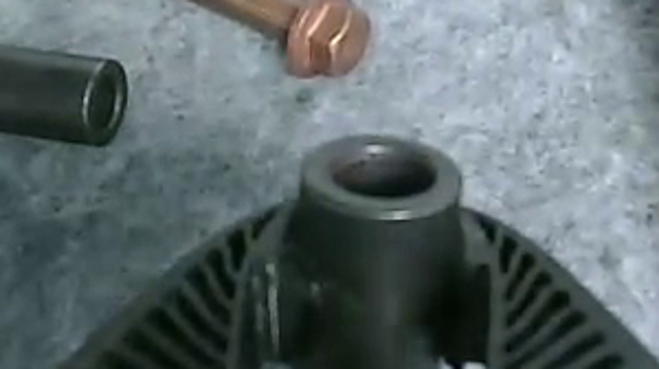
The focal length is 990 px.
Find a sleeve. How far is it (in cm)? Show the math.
Location: (363, 341)
Edge pixels: (265, 304), (467, 293)
Size in pixels = √((467 - 265)² + (304 - 293)²) = 202 px
Actual size ≈ 2.4 cm
Depth = focal length · actual size / size in pixels = 990 · 2.4 / 202 = 11.8 cm
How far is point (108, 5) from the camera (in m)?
0.218
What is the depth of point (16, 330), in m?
0.183
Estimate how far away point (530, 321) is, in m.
0.103
